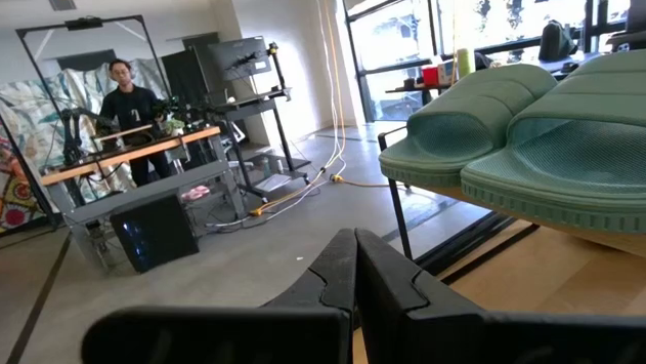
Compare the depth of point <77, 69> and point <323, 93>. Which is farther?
point <323, 93>

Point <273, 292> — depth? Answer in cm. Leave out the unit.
181

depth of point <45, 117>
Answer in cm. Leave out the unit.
289

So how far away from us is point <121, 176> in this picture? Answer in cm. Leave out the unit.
261

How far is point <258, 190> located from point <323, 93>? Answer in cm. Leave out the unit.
227

